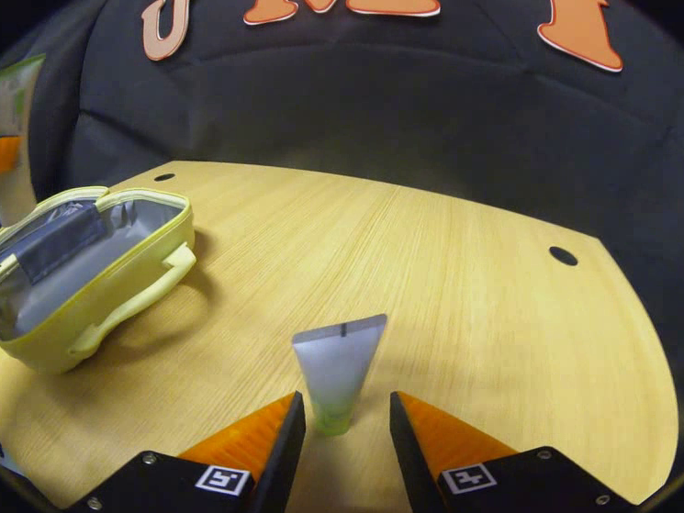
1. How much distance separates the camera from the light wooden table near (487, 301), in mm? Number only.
285
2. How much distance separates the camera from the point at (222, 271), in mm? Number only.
312
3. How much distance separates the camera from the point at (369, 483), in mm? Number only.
133
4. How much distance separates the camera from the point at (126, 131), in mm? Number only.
642
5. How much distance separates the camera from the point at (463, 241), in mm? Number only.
383
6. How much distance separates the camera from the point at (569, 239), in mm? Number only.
417
